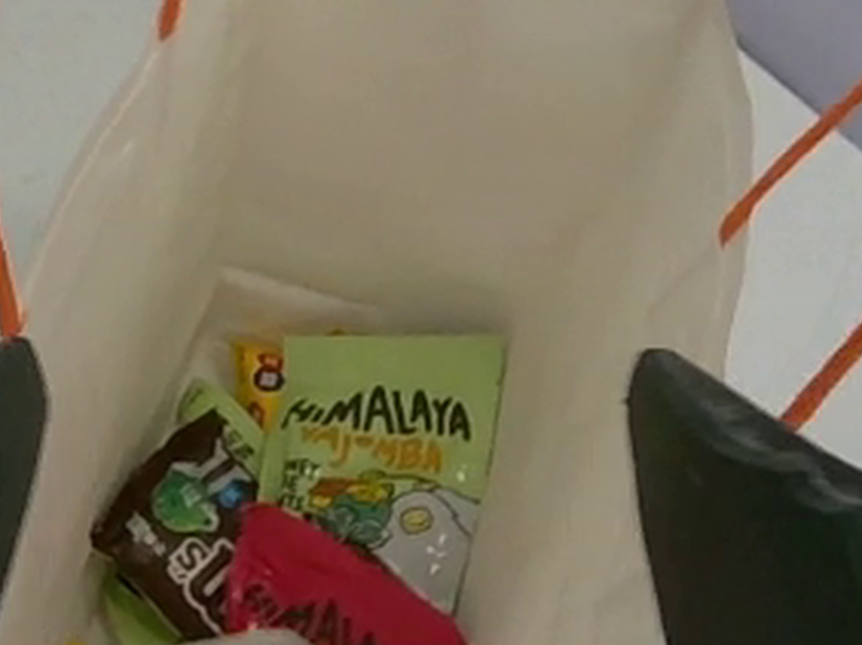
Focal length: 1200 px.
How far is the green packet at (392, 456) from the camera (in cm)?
45.0
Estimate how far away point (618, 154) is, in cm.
33.1
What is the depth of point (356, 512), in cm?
40.9
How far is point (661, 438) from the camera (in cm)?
13.3
